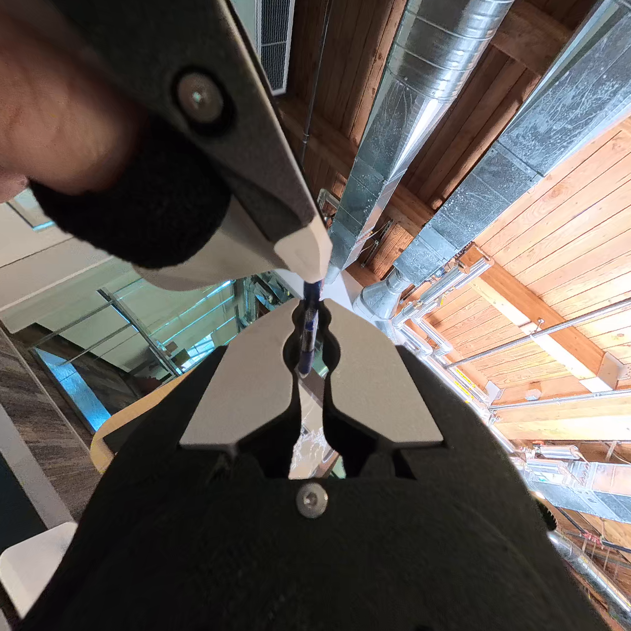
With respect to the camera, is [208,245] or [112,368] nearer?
[208,245]

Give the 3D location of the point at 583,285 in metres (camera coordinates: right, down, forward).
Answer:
(2.076, -0.230, 2.049)

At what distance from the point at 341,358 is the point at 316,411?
47.4 cm

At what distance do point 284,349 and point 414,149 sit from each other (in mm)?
2083

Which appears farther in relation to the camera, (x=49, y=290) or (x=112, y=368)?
(x=112, y=368)

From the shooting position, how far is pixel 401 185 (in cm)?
255.2

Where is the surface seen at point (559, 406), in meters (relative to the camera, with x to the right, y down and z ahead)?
(2.159, 0.807, 2.343)

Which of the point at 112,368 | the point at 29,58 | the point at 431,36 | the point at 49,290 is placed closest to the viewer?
the point at 29,58

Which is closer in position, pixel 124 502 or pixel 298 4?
pixel 124 502

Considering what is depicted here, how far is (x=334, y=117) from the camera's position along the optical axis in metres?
2.647

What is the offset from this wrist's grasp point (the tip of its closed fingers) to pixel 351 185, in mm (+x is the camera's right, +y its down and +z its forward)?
(293, -1037, 1980)

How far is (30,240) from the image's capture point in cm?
250.8

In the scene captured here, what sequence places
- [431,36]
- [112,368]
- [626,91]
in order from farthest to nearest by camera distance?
1. [112,368]
2. [431,36]
3. [626,91]

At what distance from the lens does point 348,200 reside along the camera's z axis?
2248 mm

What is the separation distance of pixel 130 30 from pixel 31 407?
3.006 m

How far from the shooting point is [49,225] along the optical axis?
8.324ft

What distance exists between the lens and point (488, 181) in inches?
61.01

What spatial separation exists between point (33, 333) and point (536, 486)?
5477 mm

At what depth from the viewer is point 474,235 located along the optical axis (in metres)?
1.785

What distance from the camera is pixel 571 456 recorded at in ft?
7.430

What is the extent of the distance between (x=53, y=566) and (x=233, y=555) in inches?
21.57

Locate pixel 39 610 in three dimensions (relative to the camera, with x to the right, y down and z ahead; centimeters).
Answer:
(-4.3, 4.6, 4.1)

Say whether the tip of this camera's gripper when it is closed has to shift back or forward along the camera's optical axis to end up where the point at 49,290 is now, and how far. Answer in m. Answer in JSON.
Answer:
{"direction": "forward", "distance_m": 2.622}

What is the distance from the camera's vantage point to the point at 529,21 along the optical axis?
1321 mm

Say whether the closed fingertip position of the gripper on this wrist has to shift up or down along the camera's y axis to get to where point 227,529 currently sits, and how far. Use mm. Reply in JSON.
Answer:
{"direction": "down", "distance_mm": 44}

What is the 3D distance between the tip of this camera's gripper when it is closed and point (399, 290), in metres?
2.631

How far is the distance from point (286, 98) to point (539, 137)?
2447mm
